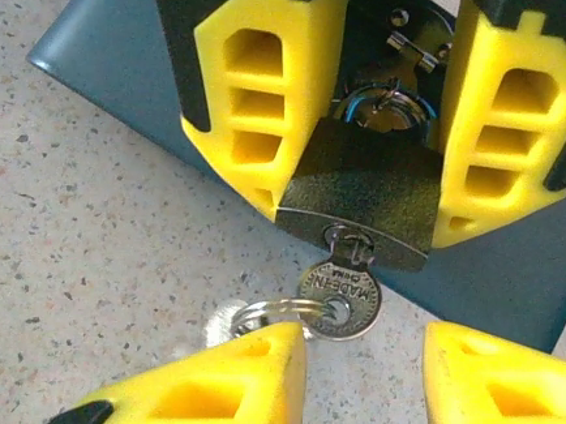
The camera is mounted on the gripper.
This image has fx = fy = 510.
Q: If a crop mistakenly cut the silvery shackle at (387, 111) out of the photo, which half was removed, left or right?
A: right
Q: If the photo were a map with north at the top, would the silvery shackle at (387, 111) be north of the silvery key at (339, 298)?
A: yes
